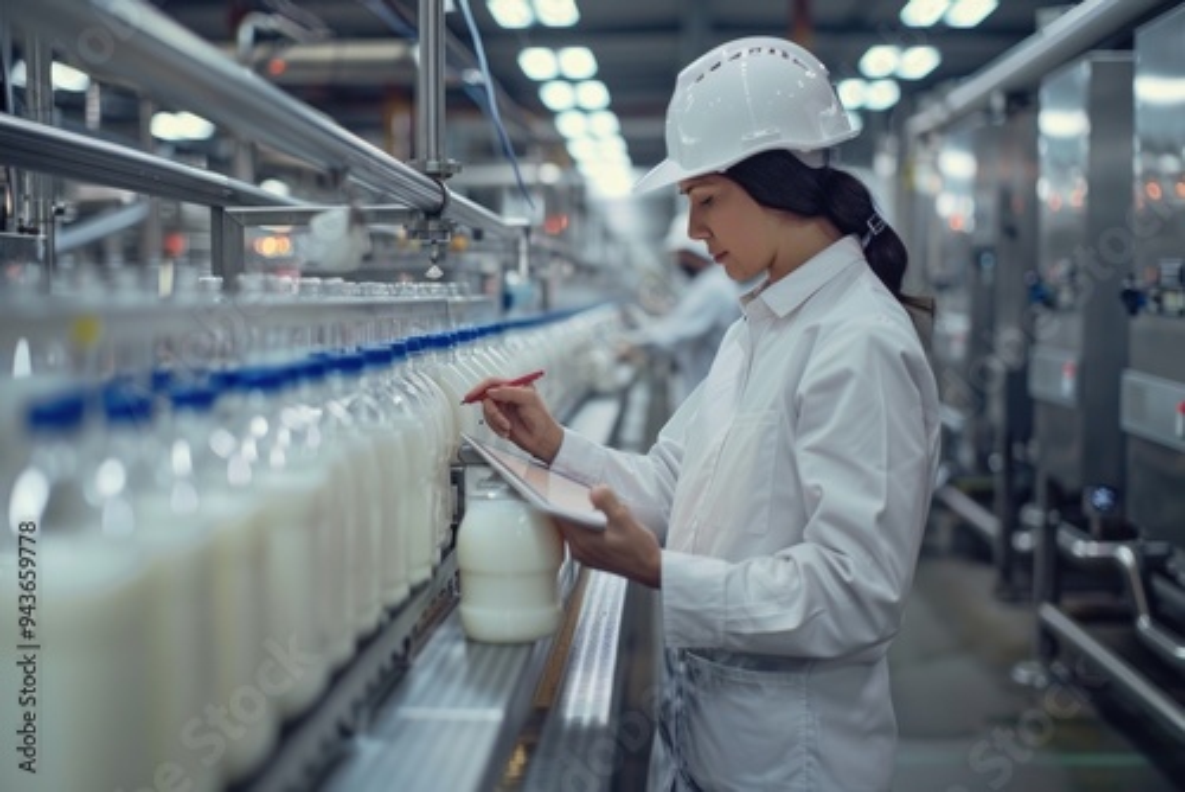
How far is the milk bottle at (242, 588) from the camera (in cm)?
79.7
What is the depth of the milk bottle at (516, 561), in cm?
122.1
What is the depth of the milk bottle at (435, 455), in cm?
133.6
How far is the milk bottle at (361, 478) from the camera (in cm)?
101.5
